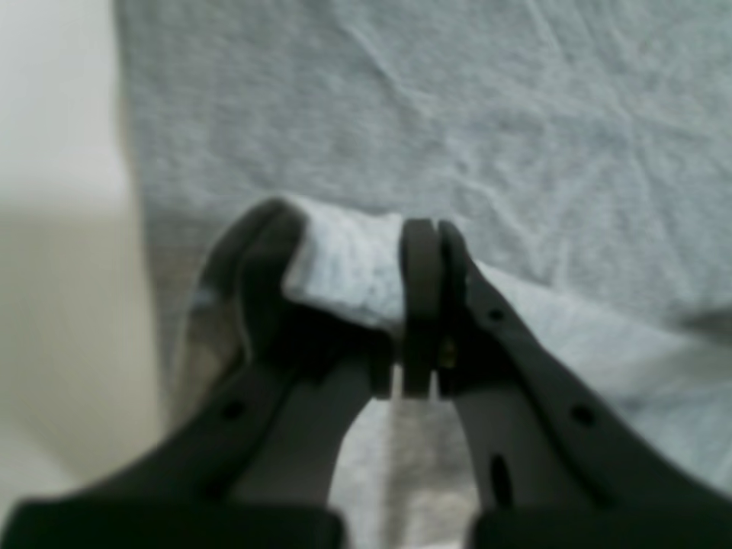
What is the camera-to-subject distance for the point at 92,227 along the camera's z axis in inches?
7.33

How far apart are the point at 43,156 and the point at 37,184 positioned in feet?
0.04

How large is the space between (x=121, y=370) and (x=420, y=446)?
126mm

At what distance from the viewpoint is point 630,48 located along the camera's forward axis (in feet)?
0.72

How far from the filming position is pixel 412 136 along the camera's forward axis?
0.20 meters

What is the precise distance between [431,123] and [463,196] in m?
0.04

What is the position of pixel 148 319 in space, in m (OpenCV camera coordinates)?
(-0.088, 0.019, 0.180)

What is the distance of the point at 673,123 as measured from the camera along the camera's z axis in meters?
0.21

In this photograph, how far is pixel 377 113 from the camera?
0.652ft

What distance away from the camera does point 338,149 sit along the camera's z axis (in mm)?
195

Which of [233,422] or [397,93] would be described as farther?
[397,93]

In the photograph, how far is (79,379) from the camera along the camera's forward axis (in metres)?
0.18

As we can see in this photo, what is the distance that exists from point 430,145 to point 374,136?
27mm

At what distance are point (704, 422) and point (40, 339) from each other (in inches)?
11.34

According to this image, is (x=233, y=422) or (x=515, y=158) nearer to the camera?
(x=233, y=422)

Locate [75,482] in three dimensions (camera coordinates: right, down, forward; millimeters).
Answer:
(-111, 80, 170)

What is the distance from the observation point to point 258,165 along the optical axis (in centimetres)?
19.2

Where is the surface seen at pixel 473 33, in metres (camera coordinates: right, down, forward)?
(0.055, -0.123, 0.207)

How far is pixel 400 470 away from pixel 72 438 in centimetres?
13.0

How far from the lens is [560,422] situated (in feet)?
0.19
